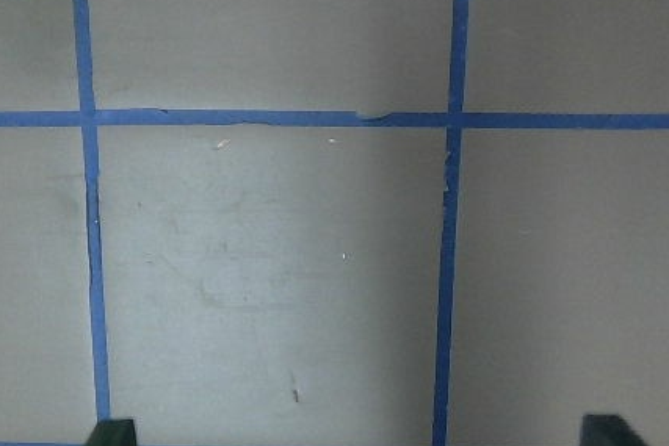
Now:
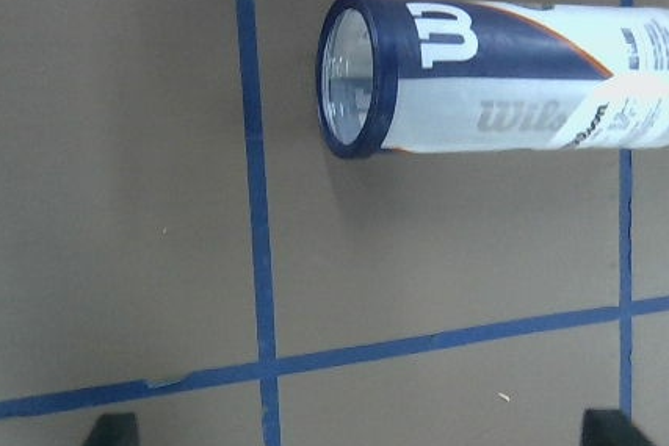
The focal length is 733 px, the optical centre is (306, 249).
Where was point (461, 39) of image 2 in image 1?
out of view
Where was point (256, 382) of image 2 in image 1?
[443, 129]
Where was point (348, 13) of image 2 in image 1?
out of view
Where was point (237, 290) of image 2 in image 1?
[437, 49]
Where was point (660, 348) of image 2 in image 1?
out of view
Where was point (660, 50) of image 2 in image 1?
out of view
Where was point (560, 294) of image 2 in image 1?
out of view
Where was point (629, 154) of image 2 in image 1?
out of view
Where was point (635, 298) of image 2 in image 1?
out of view
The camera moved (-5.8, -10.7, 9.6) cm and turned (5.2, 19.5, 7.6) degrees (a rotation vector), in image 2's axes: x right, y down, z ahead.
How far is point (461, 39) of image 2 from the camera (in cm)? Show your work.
In image 1: out of view, so can't triangulate
Depth by eye ~ 33.4 cm
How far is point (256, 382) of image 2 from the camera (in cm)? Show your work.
In image 1: (443, 129)
Lens distortion: small
With the camera's turn undone = (443, 129) rotated by (-5.2, -19.5, -7.6) degrees = (179, 197)
Disparity in y = 197 - 382 = -185 px
Pixels from centre = 197 - 249 = -52 px
Depth = (focal length * move down - pixels from centre * move ahead) / disparity = (733 * (-10.7) - (-52) * 9.6) / (-185) = (-7843.1 - (-499.2)) / (-185) = -7343.9 / (-185) = 39.7 cm
